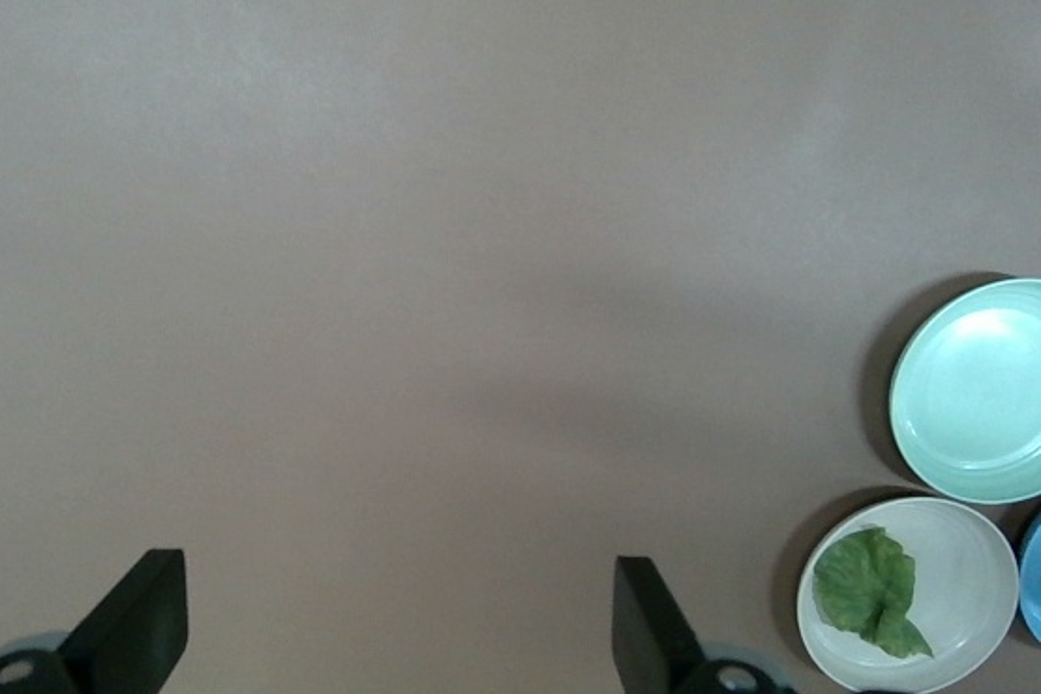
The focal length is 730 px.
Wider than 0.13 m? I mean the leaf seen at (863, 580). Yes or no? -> no
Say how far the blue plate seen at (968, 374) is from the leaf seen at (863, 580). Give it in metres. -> 0.204 m
